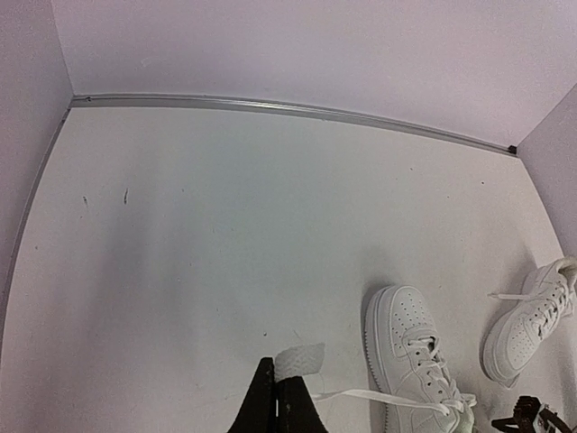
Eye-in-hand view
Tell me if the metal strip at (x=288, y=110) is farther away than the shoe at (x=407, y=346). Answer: Yep
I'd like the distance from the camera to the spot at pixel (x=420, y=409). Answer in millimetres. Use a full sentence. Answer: The distance from the camera to the spot at pixel (x=420, y=409) is 248 mm.
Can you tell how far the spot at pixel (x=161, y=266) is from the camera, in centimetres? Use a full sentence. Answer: The spot at pixel (x=161, y=266) has a depth from the camera of 35.8 cm.
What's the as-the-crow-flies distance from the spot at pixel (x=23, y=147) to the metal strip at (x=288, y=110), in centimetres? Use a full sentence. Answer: The vector from the spot at pixel (x=23, y=147) to the metal strip at (x=288, y=110) has a length of 46.6 cm.
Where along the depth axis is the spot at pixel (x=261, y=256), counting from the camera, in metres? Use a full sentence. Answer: The z-distance from the camera to the spot at pixel (x=261, y=256) is 0.393 m.
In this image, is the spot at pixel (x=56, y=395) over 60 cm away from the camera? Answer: Nope
